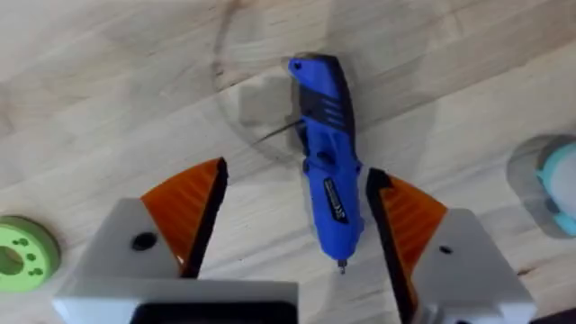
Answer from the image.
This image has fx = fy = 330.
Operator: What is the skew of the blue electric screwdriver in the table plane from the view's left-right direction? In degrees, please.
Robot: 79 degrees
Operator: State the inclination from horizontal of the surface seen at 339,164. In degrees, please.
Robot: 11 degrees
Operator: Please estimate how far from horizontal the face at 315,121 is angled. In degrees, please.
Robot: 17 degrees
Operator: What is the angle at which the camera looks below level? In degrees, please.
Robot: 70 degrees
